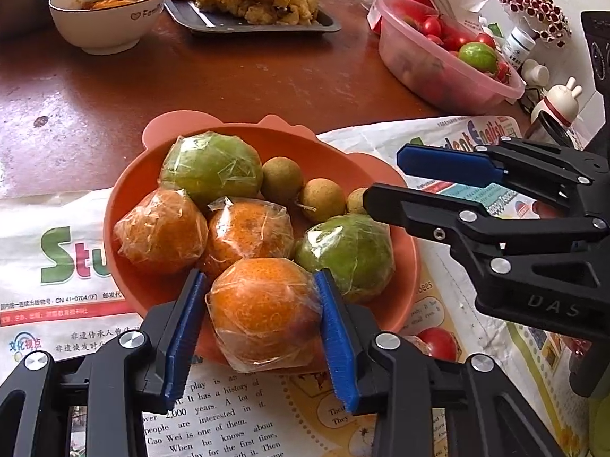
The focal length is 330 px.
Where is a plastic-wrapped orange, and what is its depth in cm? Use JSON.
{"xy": [264, 308], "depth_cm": 9.7}
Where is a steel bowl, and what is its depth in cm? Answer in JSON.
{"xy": [8, 2], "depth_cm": 21.3}
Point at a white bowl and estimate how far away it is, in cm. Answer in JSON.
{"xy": [99, 31], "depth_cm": 22.5}
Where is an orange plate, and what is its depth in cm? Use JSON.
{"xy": [273, 136], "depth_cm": 19.4}
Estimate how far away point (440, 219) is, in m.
0.112
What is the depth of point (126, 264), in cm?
13.0
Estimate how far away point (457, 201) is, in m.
0.112
